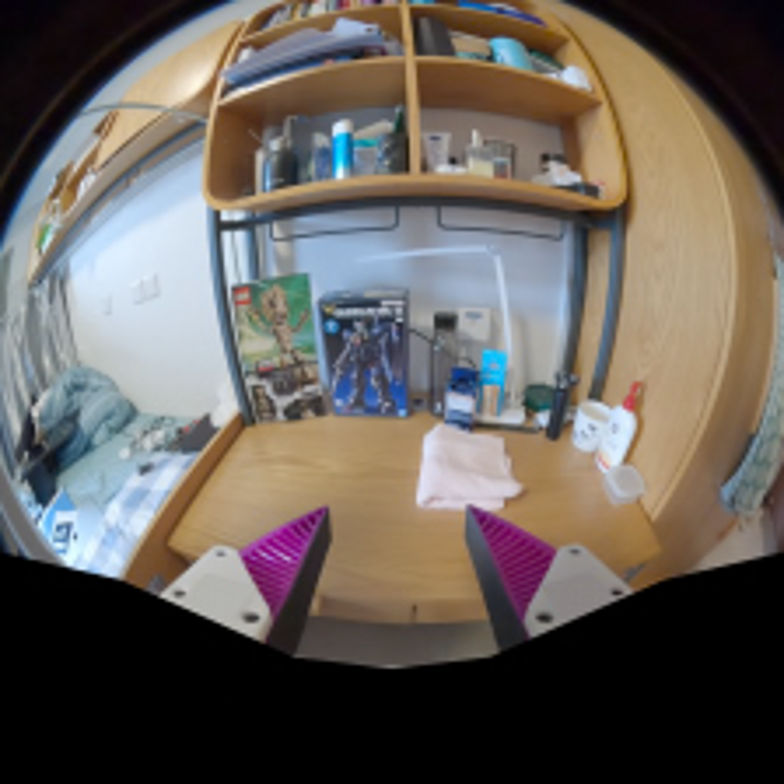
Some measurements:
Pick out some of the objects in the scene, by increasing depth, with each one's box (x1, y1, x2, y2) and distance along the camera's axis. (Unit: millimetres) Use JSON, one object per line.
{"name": "clear plastic container", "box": [602, 466, 644, 504], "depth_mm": 439}
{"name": "black bottle", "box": [262, 116, 298, 192], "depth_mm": 440}
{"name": "clear plastic container", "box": [354, 140, 378, 175], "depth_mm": 447}
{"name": "wooden shelf", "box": [234, 175, 602, 214], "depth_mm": 462}
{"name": "white bottle", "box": [595, 382, 640, 472], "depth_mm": 475}
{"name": "pink cloth", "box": [416, 424, 525, 511], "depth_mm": 522}
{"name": "white mug", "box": [570, 399, 609, 452], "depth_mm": 568}
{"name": "black bottle", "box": [546, 371, 581, 441], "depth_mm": 586}
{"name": "blue model kit box", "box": [318, 290, 410, 416], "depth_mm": 666}
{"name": "white desk lamp", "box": [357, 245, 525, 427], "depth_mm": 724}

